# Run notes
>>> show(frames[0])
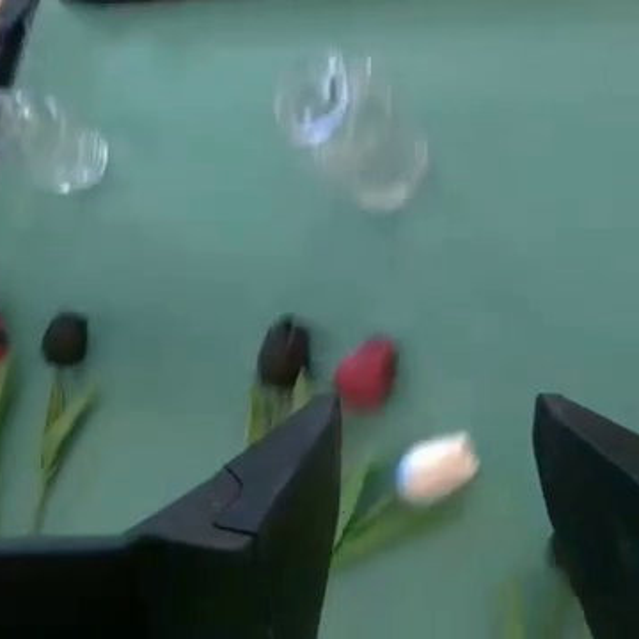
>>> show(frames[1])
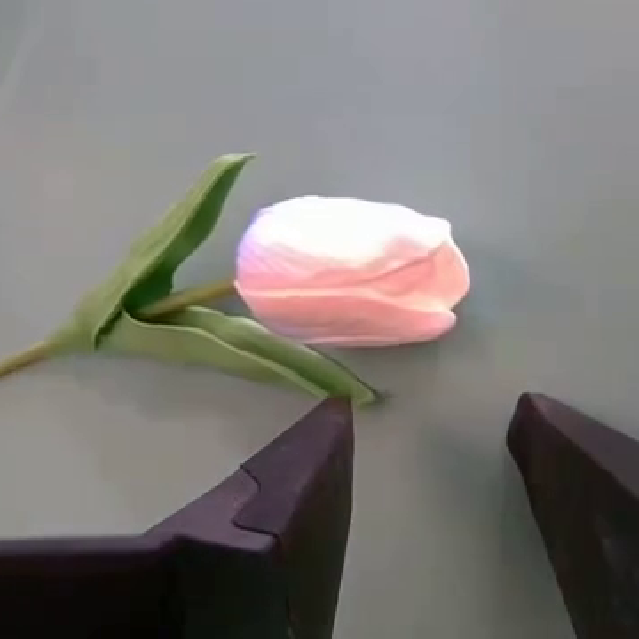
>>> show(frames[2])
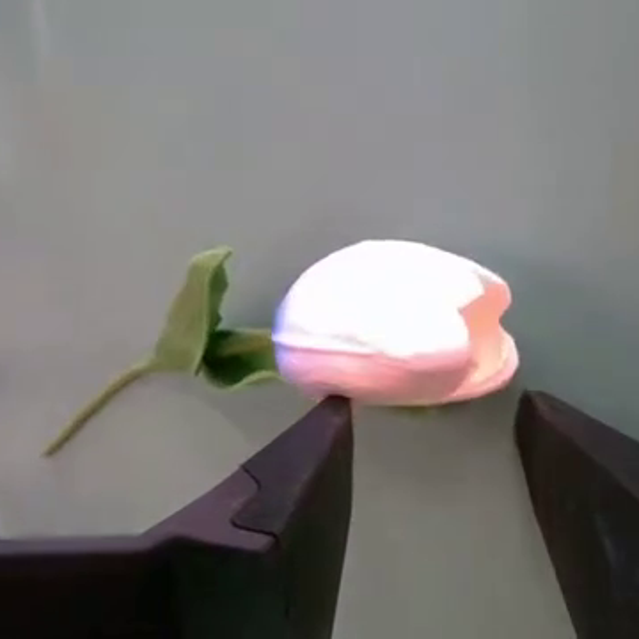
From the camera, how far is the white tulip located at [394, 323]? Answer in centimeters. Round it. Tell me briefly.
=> About 10 cm from the camera.
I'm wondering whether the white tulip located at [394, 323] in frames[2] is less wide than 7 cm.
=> yes
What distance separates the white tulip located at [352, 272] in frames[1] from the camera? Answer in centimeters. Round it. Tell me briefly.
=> Estimated at 10 cm.
